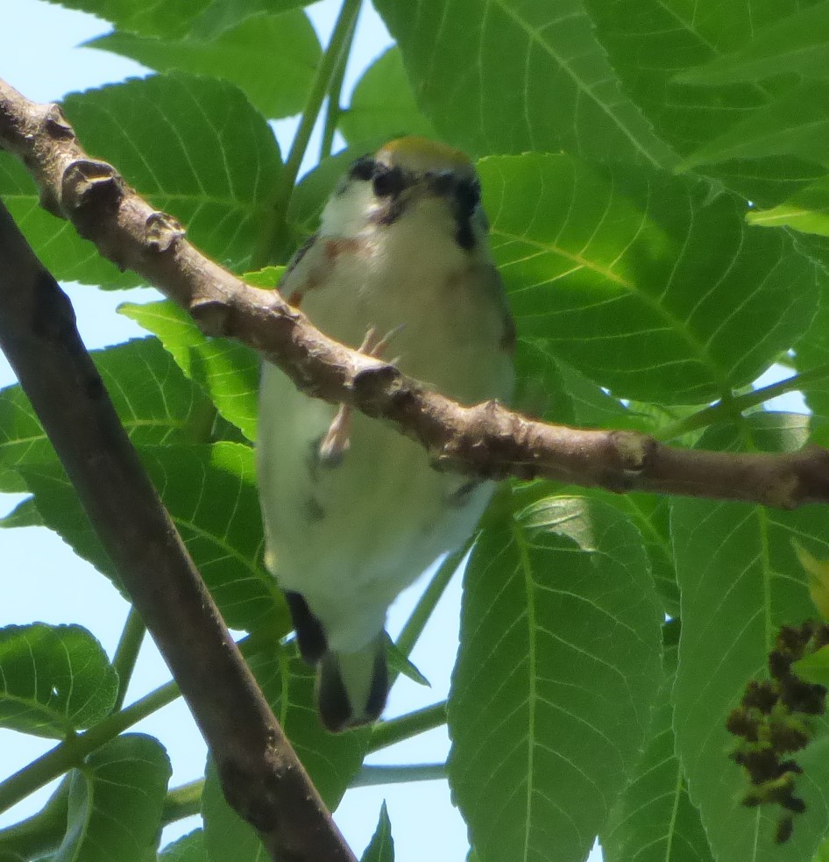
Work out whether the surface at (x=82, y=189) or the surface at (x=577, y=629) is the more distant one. The surface at (x=577, y=629).
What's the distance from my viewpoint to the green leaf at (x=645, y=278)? Approx. 292 millimeters.
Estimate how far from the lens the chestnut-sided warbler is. Approx. 315 millimeters.
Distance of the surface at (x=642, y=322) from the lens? Approx. 294 millimeters.
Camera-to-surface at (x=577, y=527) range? Approx. 299 millimeters.
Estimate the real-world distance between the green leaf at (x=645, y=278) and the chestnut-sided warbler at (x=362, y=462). Approx. 60 millimeters.
